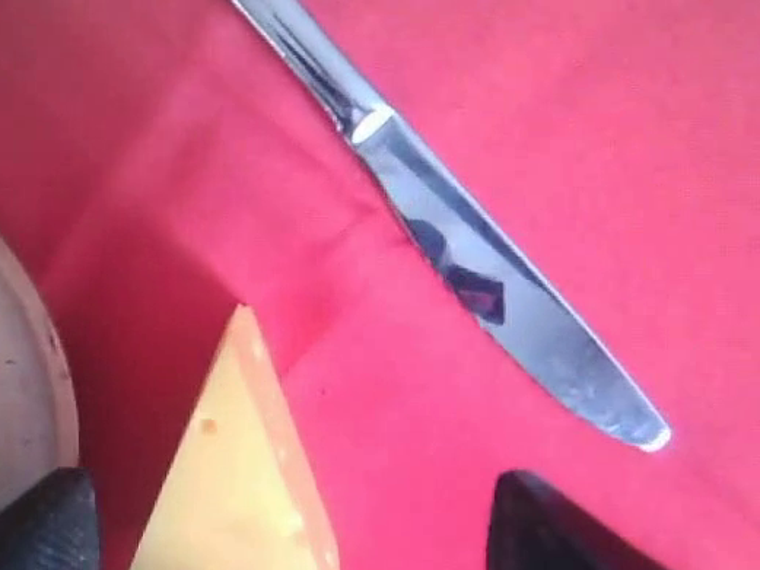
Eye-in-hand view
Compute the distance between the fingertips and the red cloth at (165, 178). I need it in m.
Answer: 0.076 m.
